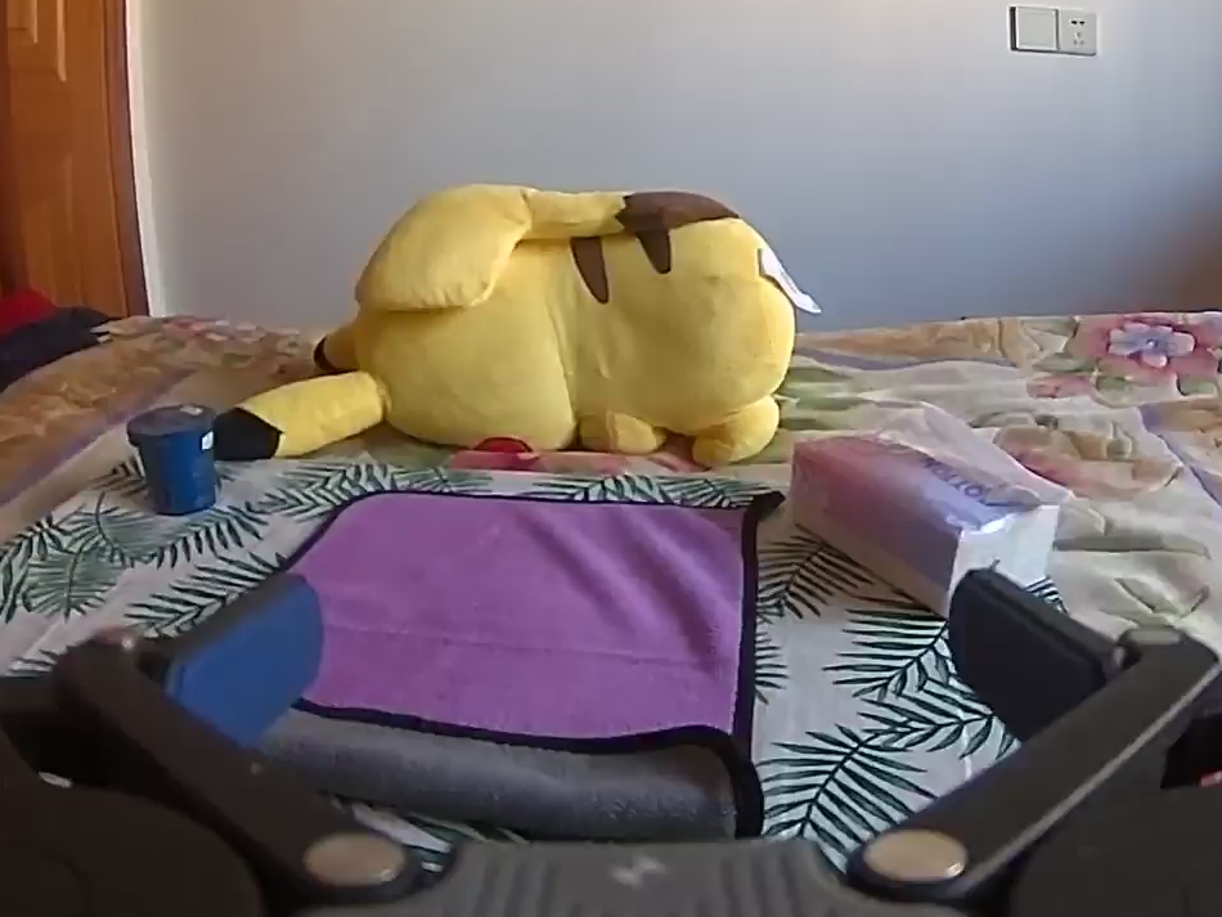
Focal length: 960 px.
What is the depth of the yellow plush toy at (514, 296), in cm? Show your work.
True span ≈ 21.5 cm
Endpoints: (512, 437), (516, 187)
Apparent span = √((516 − 512)² + (437 − 187)²) = 250 px
Distance = focal length × true span ÷ apparent span = 960 × 21.5 ÷ 250 = 82.6 cm
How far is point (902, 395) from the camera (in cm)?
89.4
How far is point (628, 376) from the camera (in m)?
0.784
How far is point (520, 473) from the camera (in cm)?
70.5
